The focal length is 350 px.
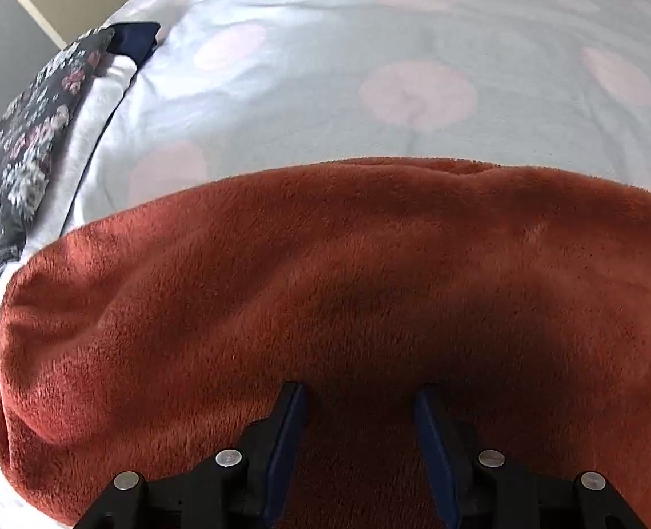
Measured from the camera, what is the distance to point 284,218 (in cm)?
14.4

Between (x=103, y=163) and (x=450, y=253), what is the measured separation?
29.6cm

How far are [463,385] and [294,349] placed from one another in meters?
0.06

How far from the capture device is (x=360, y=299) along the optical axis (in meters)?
0.12

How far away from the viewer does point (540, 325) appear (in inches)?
4.33

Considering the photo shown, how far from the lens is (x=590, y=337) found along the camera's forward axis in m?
0.11

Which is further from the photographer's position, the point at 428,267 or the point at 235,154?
the point at 235,154

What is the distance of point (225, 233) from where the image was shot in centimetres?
14.6

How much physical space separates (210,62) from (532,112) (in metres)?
0.29

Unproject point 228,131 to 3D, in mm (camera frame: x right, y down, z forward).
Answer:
(-74, -101, 247)

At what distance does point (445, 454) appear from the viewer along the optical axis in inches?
2.85

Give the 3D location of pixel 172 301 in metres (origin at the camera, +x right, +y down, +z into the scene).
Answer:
(-0.063, 0.014, 0.135)

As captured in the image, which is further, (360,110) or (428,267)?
(360,110)

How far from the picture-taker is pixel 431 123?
204mm

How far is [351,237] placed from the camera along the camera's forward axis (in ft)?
0.43

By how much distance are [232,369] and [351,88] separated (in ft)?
0.67

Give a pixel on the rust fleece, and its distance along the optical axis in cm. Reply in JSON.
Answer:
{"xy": [358, 285], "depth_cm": 12.1}

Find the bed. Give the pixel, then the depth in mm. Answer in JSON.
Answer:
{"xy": [415, 27], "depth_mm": 248}

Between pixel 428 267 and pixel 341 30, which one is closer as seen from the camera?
pixel 428 267
